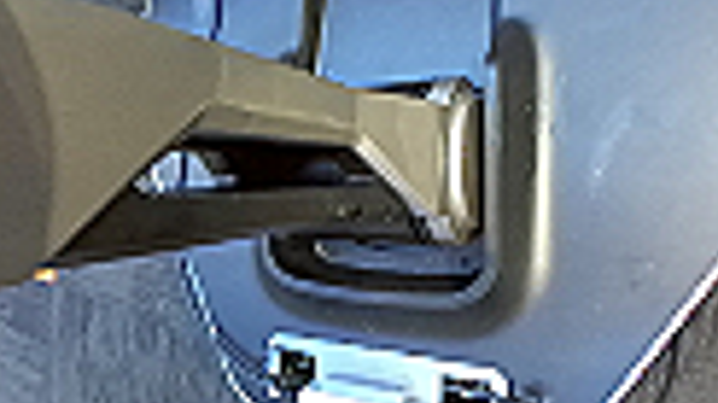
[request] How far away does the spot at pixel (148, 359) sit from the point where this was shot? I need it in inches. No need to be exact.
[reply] 42 inches
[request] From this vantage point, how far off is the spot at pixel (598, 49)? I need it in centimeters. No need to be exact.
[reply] 38 centimeters
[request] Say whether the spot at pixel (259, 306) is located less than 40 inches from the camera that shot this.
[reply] yes
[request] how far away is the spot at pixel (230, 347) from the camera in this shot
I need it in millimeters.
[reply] 512 millimeters
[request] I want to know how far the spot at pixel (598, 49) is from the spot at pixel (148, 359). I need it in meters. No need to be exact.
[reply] 1.02 meters
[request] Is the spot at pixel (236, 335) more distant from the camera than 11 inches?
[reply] yes
